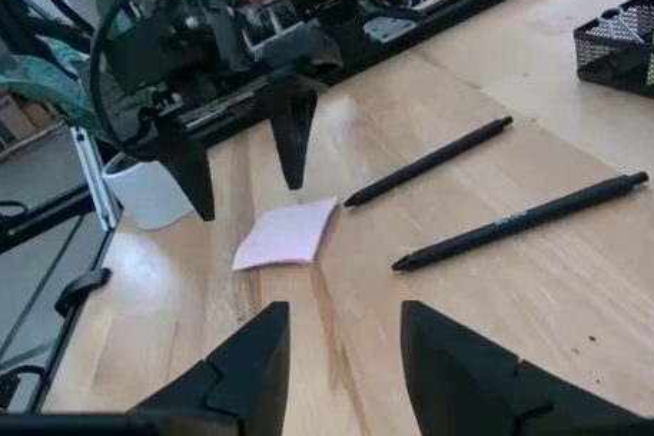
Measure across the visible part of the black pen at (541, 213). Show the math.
Actual span ≈ 14.6 cm
Opposite edges: (393, 266), (646, 176)
Span in the image = sqrt((646 - 393)^2 + (266 - 176)^2) = 269 px
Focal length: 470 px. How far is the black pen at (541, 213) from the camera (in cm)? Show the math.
Depth = focal length * actual span / span in the image = 470 * 14.6 / 269 = 25.5 cm
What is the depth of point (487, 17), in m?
0.564
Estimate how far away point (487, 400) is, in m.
0.065
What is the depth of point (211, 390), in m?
0.064
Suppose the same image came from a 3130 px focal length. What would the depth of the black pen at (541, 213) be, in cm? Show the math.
Depth = focal length * actual span / span in the image = 3130 * 14.6 / 269 = 169.9 cm
